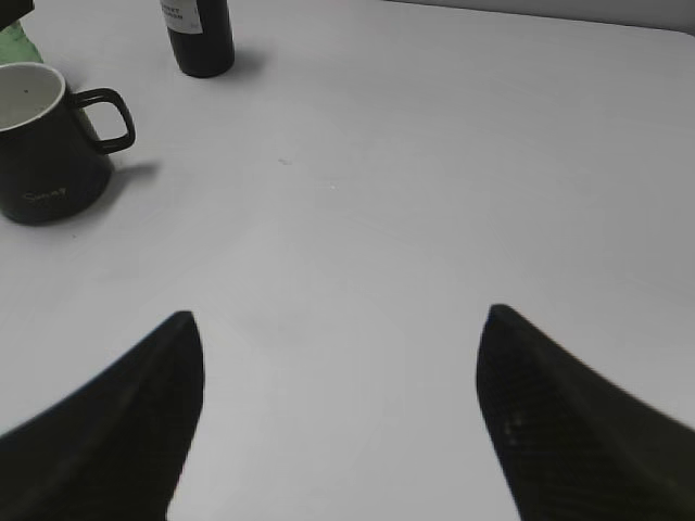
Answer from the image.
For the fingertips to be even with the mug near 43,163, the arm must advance 26.1 centimetres.
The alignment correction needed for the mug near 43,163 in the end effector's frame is 20.0 centimetres to the left and 3.0 centimetres down.
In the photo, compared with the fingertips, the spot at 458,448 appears lower.
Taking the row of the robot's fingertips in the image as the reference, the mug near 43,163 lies above it.
